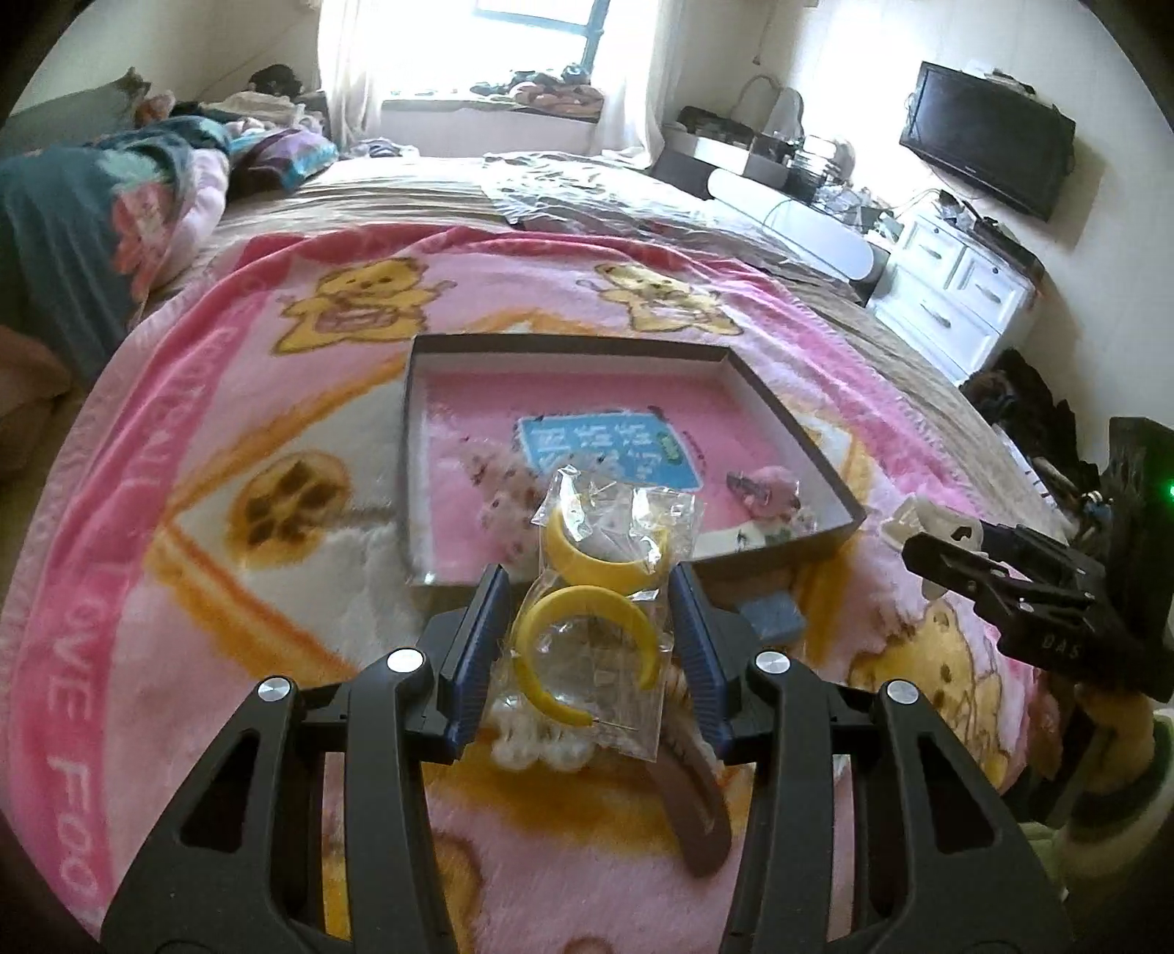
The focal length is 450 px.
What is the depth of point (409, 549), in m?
0.207
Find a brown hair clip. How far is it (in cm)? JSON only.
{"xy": [698, 815], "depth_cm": 14.4}
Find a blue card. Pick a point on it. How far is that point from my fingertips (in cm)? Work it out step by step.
Where the fingertips would meet: at (585, 586), depth ≈ 13.1 cm
Blue card: at (610, 456), depth ≈ 32.4 cm
Forward = object depth - fingertip depth = 32.4 - 13.1 = 19.3 cm
Right of the fingertips ≈ 1.7 cm
Down from the fingertips ≈ -4.4 cm
Total distance = √(forward² + right² + down²) = √(19.3² + 1.7² + (-4.4)²) = 19.9 cm
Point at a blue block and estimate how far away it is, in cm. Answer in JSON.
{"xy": [771, 617], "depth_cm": 23.0}
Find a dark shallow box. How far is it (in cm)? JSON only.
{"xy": [793, 426], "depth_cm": 35.8}
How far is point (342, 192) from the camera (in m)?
0.813
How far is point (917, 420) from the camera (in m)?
0.497
